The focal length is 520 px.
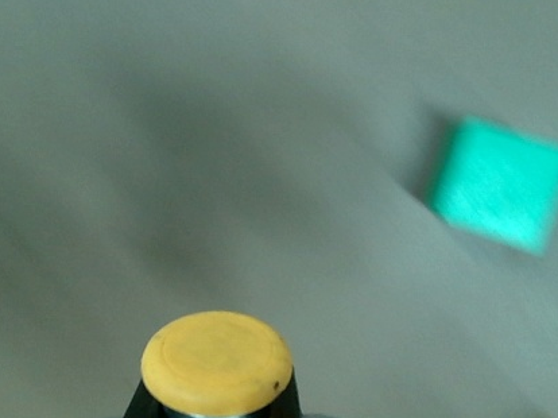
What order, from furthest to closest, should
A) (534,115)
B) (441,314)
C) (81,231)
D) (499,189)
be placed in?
1. (81,231)
2. (441,314)
3. (534,115)
4. (499,189)

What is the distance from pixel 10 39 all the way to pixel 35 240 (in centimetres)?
13.2

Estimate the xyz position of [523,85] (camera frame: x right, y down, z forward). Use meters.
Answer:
(0.133, -0.067, 0.288)

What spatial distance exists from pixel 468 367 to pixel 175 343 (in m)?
0.228

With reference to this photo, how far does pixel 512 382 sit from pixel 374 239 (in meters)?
0.116

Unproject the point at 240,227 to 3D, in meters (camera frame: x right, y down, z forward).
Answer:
(-0.024, 0.011, 0.321)

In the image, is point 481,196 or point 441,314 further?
point 441,314

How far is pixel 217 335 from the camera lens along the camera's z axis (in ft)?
0.477

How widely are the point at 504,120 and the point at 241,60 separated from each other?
5.99 inches

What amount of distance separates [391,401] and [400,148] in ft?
0.503

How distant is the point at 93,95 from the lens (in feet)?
1.057

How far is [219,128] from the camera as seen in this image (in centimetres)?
31.4

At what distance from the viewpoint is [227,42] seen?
0.307 metres

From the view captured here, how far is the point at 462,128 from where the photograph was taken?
0.253 meters

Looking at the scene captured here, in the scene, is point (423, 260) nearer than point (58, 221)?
Yes

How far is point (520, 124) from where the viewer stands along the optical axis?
0.291 metres

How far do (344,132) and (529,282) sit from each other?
135 mm

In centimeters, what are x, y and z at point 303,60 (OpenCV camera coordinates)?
(1.4, -8.6, 30.2)

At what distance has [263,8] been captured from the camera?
0.302 m

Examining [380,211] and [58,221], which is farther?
[58,221]

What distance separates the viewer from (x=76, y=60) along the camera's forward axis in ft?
1.052

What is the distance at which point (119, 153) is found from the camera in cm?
32.5

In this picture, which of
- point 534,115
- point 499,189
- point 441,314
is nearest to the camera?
point 499,189
